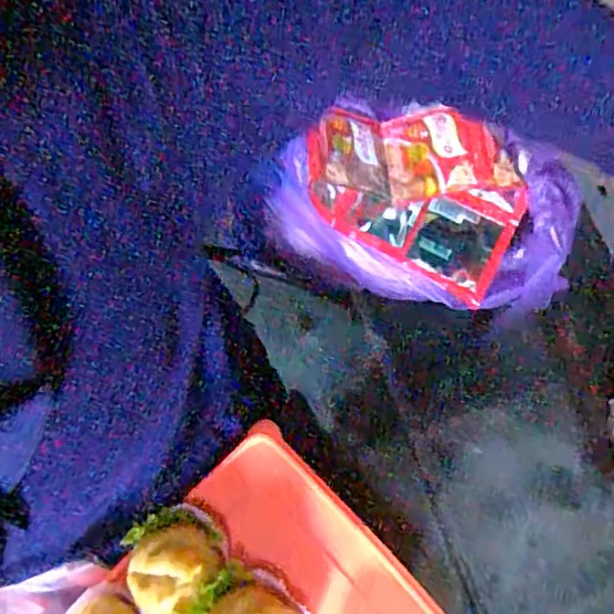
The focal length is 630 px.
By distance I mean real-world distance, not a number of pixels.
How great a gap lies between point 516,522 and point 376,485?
0.140 meters

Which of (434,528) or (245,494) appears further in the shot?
(434,528)

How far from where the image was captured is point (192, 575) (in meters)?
0.427

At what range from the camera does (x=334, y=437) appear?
0.664 meters

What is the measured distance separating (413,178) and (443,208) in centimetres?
3.6

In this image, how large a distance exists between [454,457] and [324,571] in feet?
0.812

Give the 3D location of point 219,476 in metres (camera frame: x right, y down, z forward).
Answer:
(-0.065, 0.126, 0.472)

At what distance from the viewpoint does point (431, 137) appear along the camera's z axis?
0.532 metres

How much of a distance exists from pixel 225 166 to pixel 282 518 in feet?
1.065

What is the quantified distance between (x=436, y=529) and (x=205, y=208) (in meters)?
0.393

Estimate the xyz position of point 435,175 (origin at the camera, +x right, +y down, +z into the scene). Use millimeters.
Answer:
(107, -110, 526)

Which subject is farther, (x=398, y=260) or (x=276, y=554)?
(x=398, y=260)

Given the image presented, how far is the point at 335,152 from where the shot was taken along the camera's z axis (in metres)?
0.520

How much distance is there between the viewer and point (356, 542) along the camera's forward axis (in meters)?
0.437

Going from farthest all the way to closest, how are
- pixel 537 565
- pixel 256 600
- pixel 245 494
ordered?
pixel 537 565, pixel 245 494, pixel 256 600

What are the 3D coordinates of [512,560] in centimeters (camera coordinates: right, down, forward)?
(19.7, 24.3, 60.5)

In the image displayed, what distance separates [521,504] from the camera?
0.621 meters

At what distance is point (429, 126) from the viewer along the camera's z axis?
534 millimetres

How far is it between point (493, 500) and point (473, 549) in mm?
51

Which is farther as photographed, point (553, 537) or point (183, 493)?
point (553, 537)

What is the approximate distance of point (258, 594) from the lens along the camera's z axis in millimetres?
424

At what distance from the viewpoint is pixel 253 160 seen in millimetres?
589

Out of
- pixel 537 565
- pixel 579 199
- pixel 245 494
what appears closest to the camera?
pixel 245 494
